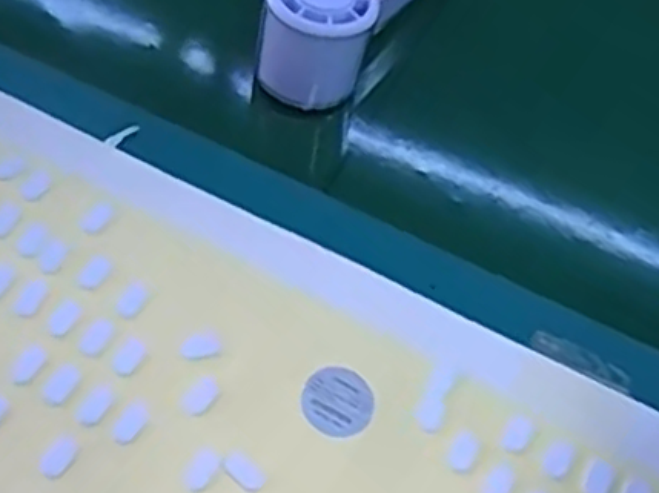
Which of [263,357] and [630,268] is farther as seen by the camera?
[630,268]

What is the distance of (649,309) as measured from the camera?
0.473m

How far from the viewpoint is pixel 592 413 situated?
1.364ft

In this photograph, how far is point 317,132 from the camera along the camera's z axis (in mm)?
532

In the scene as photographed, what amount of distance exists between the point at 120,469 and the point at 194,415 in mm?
36

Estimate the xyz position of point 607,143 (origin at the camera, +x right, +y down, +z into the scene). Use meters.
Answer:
(0.229, -0.086, 0.801)

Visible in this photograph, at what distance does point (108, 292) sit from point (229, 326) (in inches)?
2.20

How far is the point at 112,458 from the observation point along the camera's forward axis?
1.225 ft

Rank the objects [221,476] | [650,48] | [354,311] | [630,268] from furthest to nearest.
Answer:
[650,48] > [630,268] > [354,311] > [221,476]

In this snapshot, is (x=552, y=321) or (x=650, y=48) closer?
(x=552, y=321)

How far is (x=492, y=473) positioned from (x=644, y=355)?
96mm

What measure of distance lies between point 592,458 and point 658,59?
1.586ft

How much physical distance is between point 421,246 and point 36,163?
0.626 feet

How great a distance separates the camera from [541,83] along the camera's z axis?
0.774 metres

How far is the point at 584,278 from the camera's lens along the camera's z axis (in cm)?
48.0

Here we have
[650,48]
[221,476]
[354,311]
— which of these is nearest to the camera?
[221,476]

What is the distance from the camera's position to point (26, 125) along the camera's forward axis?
17.83 inches

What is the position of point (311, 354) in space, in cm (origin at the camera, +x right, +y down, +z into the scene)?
(-0.8, 4.6, 41.0)

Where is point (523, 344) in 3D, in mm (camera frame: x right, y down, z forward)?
(85, 43, 431)

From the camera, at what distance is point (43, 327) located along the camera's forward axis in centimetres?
39.7

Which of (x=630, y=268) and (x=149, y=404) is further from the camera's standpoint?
(x=630, y=268)

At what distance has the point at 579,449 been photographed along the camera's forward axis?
1.315ft

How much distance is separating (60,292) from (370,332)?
139 mm
